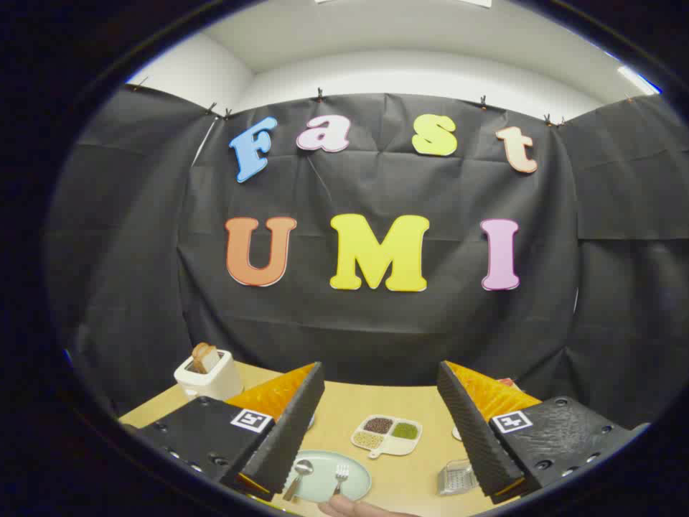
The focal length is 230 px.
> I'd like to know the distance between the small divided dish near (x=387, y=434) and the spot at (x=269, y=250). No need to be exact.
794 mm.
> What is the depth value of the small divided dish near (x=387, y=434)? No need to be exact.
398 mm.
> Is it more than 300 mm from the camera to the spot at (x=402, y=364)? Yes or no?
Yes.
> From the camera, how far is the spot at (x=428, y=413)? No need to be exact.
481 mm.
> Estimate the camera's range to the spot at (x=269, y=250). No need to be exact.
859 mm.
